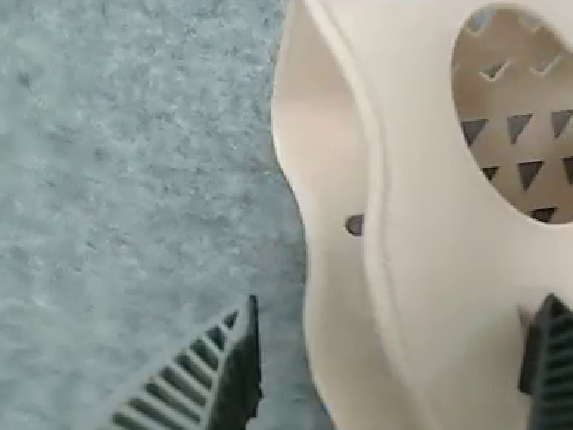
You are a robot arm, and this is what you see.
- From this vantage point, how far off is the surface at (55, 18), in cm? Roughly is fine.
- 19 cm.
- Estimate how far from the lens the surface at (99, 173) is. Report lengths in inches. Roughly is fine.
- 7 in.
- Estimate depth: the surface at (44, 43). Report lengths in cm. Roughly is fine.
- 19 cm.
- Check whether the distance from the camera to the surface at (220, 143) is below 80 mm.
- No.
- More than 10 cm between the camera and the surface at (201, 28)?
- Yes.
